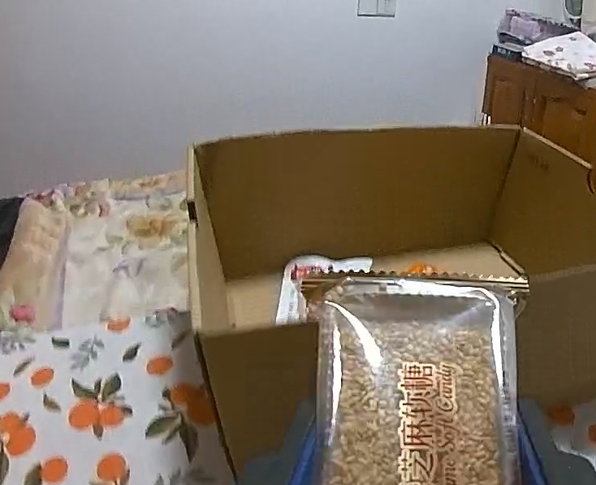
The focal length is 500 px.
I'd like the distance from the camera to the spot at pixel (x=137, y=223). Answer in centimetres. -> About 117.5 centimeters
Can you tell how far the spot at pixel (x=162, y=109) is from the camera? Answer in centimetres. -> About 199.1 centimeters
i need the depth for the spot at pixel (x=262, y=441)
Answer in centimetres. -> About 22.6 centimeters
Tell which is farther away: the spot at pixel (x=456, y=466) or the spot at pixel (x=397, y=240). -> The spot at pixel (x=397, y=240)
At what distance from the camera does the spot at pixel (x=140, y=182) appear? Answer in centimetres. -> About 136.0 centimeters
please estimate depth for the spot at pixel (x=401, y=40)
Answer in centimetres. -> About 206.6 centimeters
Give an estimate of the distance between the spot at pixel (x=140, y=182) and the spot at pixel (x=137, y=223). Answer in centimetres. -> About 22.7 centimeters
